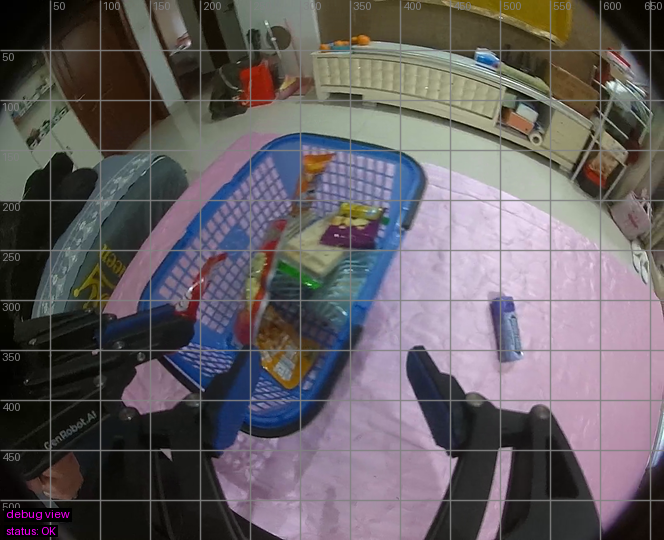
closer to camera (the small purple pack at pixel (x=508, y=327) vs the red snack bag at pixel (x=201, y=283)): The red snack bag.
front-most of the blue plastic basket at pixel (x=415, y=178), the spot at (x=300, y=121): The blue plastic basket at pixel (x=415, y=178).
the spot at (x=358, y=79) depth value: 1.137 m.
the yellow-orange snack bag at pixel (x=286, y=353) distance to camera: 0.256 m.
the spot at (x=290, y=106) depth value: 1.389 m.
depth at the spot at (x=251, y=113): 1.415 m.
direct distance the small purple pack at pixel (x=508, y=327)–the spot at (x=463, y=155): 1.117 m.
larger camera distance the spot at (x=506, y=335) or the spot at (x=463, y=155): The spot at (x=463, y=155).
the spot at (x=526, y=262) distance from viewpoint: 0.287 m.
